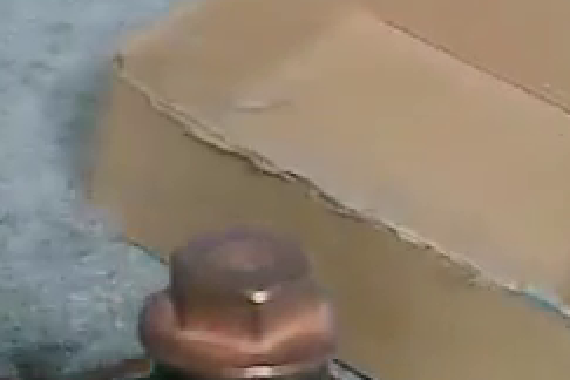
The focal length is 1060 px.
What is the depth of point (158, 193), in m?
0.26
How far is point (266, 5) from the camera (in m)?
0.30
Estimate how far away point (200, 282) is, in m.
0.11
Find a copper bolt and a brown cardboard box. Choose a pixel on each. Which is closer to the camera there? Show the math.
Copper bolt: at (245, 320), depth ≈ 10.7 cm
Brown cardboard box: at (521, 163), depth ≈ 33.4 cm
Depths: 10.7 < 33.4
Closer: copper bolt
